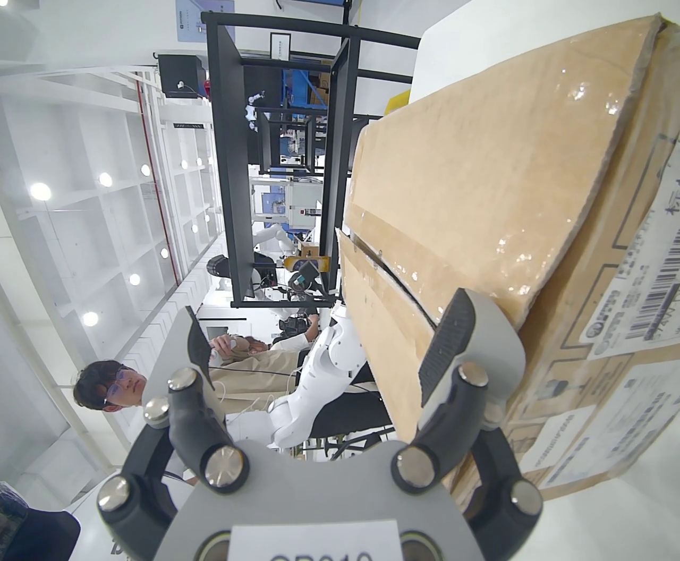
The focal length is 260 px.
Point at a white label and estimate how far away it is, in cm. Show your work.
Pixel: (355, 540)
Opposite edges: (230, 540), (399, 540)
Size in the image = 399 - 230 = 169 px
True size ~ 3.1 cm
Depth = focal length * true size / size in the image = 260 * 3.1 / 169 = 4.8 cm
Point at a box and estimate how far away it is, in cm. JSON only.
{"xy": [542, 211], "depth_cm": 8.0}
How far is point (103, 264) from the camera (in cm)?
384.4
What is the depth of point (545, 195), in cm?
7.9
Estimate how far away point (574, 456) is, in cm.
13.2
